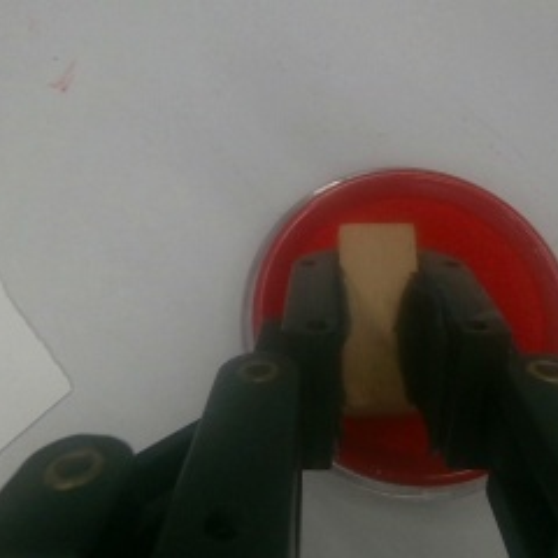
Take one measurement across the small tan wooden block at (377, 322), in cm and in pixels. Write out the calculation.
Physical span ≈ 3.5 cm
Endpoints: (377, 224), (377, 415)
Span in pixels = 415 - 224 = 191 px
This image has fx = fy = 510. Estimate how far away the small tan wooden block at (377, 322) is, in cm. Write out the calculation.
Distance = focal length × physical span / span in pixels = 510 × 3.5 / 191 = 9.3 cm
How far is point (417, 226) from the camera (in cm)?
12.8
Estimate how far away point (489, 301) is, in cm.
8.1
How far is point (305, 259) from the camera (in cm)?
9.7
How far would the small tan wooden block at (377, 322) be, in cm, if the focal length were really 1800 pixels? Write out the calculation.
Distance = focal length × physical span / span in pixels = 1800 × 3.5 / 191 = 33.0 cm
